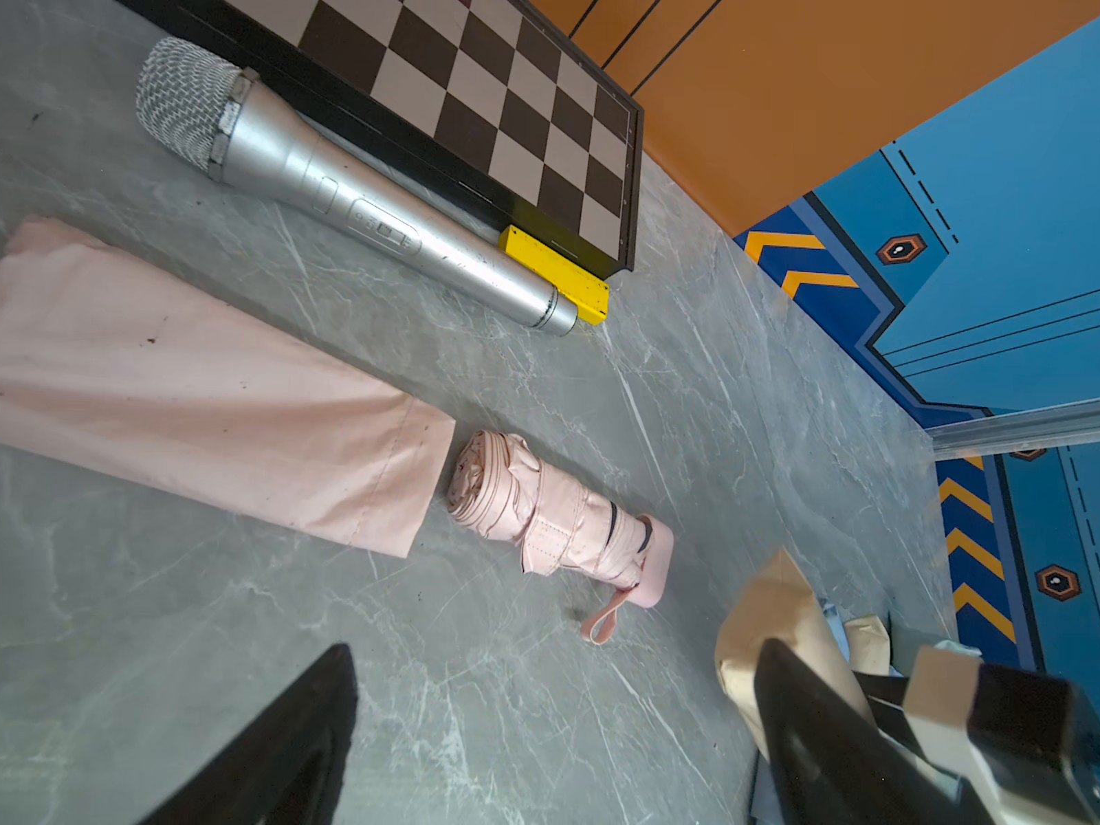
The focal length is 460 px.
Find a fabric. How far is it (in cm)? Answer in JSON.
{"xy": [76, 356], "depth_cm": 16.8}
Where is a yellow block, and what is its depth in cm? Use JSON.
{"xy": [576, 282], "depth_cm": 33.9}
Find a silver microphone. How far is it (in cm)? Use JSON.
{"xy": [205, 107], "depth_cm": 19.2}
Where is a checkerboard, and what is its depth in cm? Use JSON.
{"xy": [457, 64], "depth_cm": 28.6}
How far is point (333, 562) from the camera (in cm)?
22.3
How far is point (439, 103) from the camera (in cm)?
27.1
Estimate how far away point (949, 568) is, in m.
0.75
